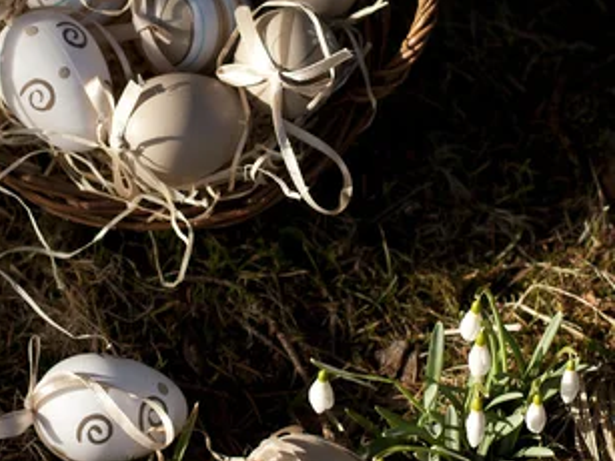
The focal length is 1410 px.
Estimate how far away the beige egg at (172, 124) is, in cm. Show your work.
Edge pixels: (111, 132), (247, 132)
Physical size ≈ 20.6 cm
Size in pixels = 247 - 111 = 136 px
Distance from the camera = focal length · physical size / size in pixels = 1410 · 20.6 / 136 = 213.6 cm
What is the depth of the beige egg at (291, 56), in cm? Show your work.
Edge pixels: (260, 13), (343, 81)
Physical size ≈ 16.7 cm
Size in pixels = √((343 - 260)² + (81 - 13)²) = 107 px
Distance from the camera = focal length · physical size / size in pixels = 1410 · 16.7 / 107 = 220.1 cm
